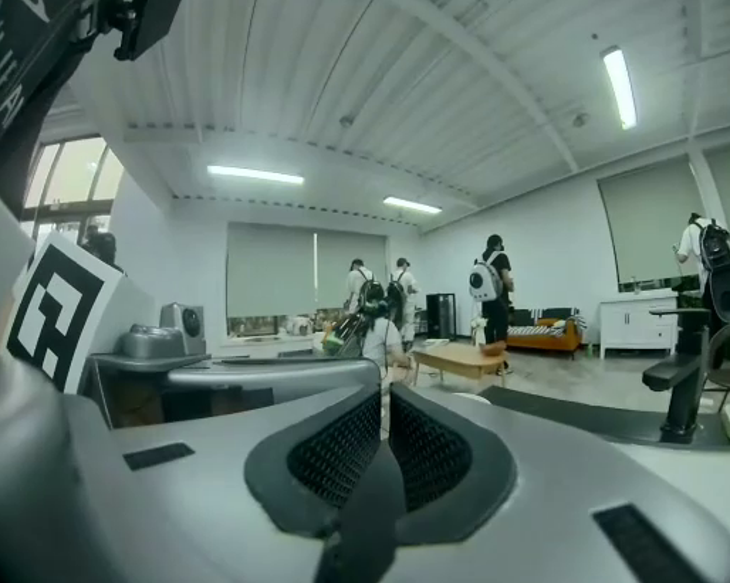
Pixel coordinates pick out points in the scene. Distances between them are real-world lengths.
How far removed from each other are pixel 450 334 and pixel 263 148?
14.654ft

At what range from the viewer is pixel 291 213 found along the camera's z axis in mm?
4099

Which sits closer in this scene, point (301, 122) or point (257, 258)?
point (301, 122)

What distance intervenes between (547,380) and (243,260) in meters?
4.941

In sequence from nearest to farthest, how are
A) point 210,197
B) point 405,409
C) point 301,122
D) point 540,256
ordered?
point 405,409
point 301,122
point 540,256
point 210,197

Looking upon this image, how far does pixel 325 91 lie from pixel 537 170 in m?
3.271

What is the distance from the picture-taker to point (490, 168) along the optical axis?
2638 mm

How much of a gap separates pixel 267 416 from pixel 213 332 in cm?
440.3

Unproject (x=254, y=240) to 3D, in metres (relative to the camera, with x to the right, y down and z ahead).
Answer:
(-2.133, -0.963, 3.871)

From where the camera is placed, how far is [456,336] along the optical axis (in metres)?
4.288

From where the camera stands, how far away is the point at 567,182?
230.6 cm

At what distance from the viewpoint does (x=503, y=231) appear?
134.48 inches

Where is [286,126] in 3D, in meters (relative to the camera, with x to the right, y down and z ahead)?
(-0.903, -1.791, 1.939)

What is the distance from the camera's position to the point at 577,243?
7.622ft

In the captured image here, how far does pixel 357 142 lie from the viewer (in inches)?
89.78

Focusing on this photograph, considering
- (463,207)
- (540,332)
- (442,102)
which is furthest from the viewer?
(463,207)

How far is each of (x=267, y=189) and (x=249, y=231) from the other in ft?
3.186

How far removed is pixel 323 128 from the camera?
2011mm

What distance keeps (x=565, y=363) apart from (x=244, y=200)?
18.866 ft

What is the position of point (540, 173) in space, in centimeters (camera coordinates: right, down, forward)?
(283.1, -191.2, 254.1)

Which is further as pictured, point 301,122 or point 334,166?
point 334,166

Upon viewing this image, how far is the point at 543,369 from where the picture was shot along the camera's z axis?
80.12 inches

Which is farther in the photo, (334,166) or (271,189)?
(271,189)
